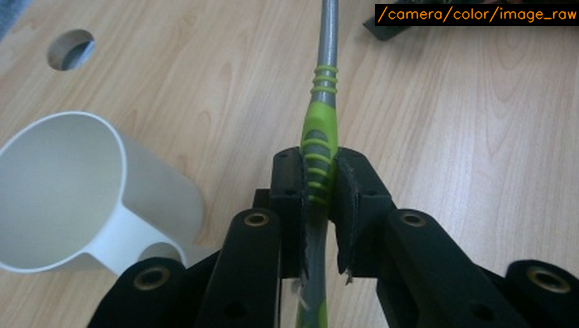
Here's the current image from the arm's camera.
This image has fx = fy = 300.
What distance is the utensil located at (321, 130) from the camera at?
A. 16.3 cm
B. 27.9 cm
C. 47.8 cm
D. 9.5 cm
D
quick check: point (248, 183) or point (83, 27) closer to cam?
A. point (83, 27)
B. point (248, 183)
B
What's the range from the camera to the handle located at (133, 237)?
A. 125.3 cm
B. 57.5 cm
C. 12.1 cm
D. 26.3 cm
C
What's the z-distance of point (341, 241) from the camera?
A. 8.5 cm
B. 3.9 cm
A
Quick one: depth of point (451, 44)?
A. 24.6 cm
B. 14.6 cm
A
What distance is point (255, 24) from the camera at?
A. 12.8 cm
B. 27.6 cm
B
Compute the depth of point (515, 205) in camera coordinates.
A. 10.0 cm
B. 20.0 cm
B
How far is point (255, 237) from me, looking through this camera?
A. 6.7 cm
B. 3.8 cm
A
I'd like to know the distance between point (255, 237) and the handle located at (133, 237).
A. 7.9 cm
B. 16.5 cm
A
